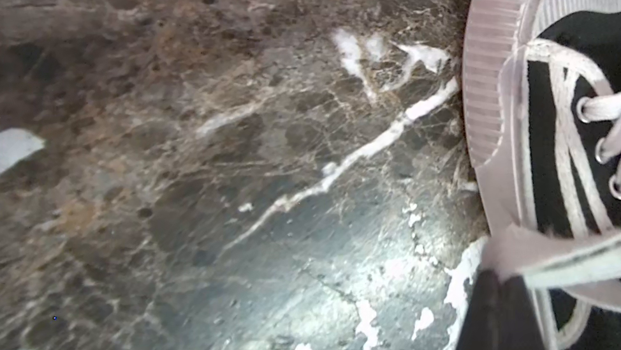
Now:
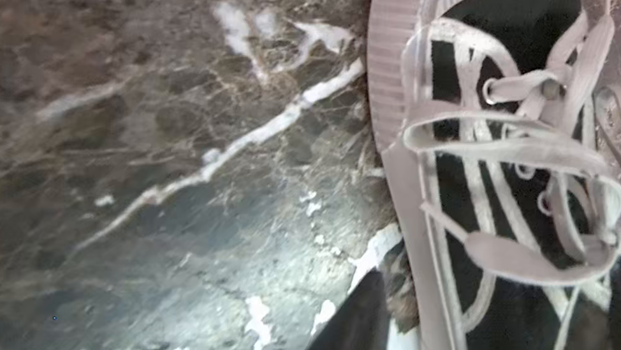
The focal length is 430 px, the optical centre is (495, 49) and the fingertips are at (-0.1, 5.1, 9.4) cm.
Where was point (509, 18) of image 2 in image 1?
[600, 36]
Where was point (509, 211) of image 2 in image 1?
[604, 231]
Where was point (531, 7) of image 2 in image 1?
out of view
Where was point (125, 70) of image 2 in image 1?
[263, 92]
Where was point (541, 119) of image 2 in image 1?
out of view
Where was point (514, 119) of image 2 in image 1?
[608, 138]
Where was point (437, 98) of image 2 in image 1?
[533, 117]
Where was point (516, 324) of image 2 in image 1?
[614, 348]
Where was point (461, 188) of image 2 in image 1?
[557, 206]
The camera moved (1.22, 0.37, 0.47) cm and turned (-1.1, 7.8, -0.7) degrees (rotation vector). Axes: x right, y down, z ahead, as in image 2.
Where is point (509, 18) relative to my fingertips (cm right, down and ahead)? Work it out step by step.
In image 1: (600, 36)
Lens distortion: small
Without the rotation = (600, 36) rotated by (1.1, -7.8, 0.7) degrees = (540, 29)
Shift in x = 540 - 509 = 31 px
Pixels from centre = 540 - 495 = 45 px
Depth = (focal length * move right - pixels from centre * move ahead) / shift = (430 * 1.22 - 45 * 0.47) / 31 = (524.6 - 21.15) / 31 = 503.45 / 31 = 16.2 cm
Right of the camera = (x - centre x) * depth / focal length = (509 - 495) * 16.2 / 430 = 0.5 cm
Down from the camera = (y - centre y) * depth / focal length = (18 - 49) * 16.2 / 430 = -1.2 cm
From the fingertips = (right, down, depth) - fingertips = (0.5, -1.2, 16.2) - (-0.1, 5.1, 9.4) = (0.6, -6.3, 6.8) cm
Between the fingers? no
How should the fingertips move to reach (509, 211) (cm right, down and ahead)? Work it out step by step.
In image 1: (604, 231)
Lens distortion: small
Without the rotation = (604, 231) rotated by (1.1, -7.8, 0.7) degrees = (541, 218)
Shift in x = 541 - 509 = 32 px
Pixels from centre = 541 - 495 = 46 px
Depth = (focal length * move right - pixels from centre * move ahead) / shift = (430 * 1.22 - 46 * 0.47) / 32 = (524.6 - 21.62) / 32 = 502.98 / 32 = 15.7 cm
Right of the camera: about 0.5 cm
Down from the camera: about 5.5 cm
From the fingertips = (right, down, depth) - fingertips = (0.5, 5.5, 15.7) - (-0.1, 5.1, 9.4) = (0.6, 0.4, 6.3) cm
Between the fingers? no
